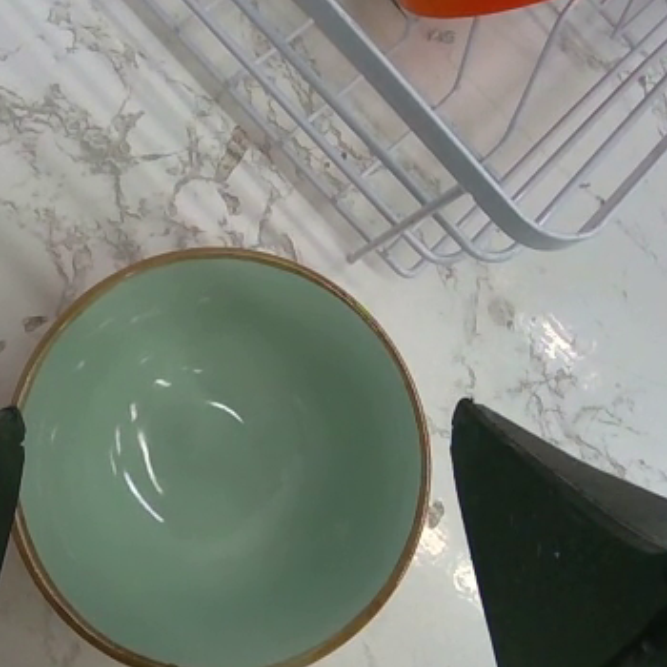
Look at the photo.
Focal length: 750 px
Prompt: Scanning the photo from its left edge to its right, does the centre come before or after the dish rack at (492, 136)?
Response: before

Prompt: To blur out the part of the dish rack at (492, 136) for privacy, which half of the image should I blur, left or right?
Response: right

